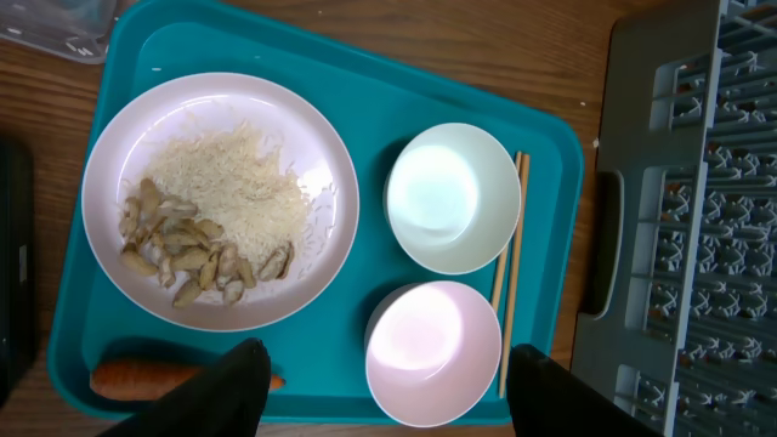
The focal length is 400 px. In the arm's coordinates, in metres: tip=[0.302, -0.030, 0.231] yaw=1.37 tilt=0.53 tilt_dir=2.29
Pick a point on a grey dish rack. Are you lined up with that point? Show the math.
Grey dish rack: at (675, 353)
Where the gripper would land: (291, 251)
Offset right in the picture ≈ 0.310 m
Offset up in the picture ≈ -0.088 m
Picture right, in the arm's axes = (cos(yaw), sin(yaw)) = (cos(1.37), sin(1.37)) = (0.199, 0.980)
Picture up, in the arm's axes = (-sin(yaw), cos(yaw)) = (-0.980, 0.199)
Move = offset right × picture right + offset up × picture up = 0.310 × (0.199, 0.980) + (-0.088) × (-0.980, 0.199) = (0.148, 0.286) m
New position = tip + move = (0.302, -0.030) + (0.148, 0.286) = (0.450, 0.256) m
Distance to move = √(0.148² + 0.286²) = 0.322 m
Lined up (within 0.02 m)? 0.322 ≥ 0.02, so no
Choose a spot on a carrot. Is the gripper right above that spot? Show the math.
Carrot: at (128, 380)
Where the gripper would land: (291, 251)
Offset right in the picture ≈ -0.109 m
Offset up in the picture ≈ -0.083 m
Picture right, in the arm's axes = (cos(yaw), sin(yaw)) = (cos(1.37), sin(1.37)) = (0.199, 0.980)
Picture up, in the arm's axes = (-sin(yaw), cos(yaw)) = (-0.980, 0.199)
Move = offset right × picture right + offset up × picture up = -0.109 × (0.199, 0.980) + (-0.083) × (-0.980, 0.199) = (0.060, -0.123) m
New position = tip + move = (0.302, -0.030) + (0.060, -0.123) = (0.362, -0.153) m
Distance to move = √(0.060² + (-0.123)²) = 0.137 m
Lined up (within 0.02 m)? 0.137 ≥ 0.02, so no
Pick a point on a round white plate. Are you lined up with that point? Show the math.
Round white plate: at (198, 103)
Where the gripper would land: (291, 251)
Offset right in the picture ≈ -0.065 m
Offset up in the picture ≈ 0.108 m
Picture right, in the arm's axes = (cos(yaw), sin(yaw)) = (cos(1.37), sin(1.37)) = (0.199, 0.980)
Picture up, in the arm's axes = (-sin(yaw), cos(yaw)) = (-0.980, 0.199)
Move = offset right × picture right + offset up × picture up = -0.065 × (0.199, 0.980) + 0.108 × (-0.980, 0.199) = (-0.119, -0.042) m
New position = tip + move = (0.302, -0.030) + (-0.119, -0.042) = (0.183, -0.072) m
Distance to move = √((-0.119)² + (-0.042)²) = 0.126 m
Lined up (within 0.02 m)? 0.126 ≥ 0.02, so no
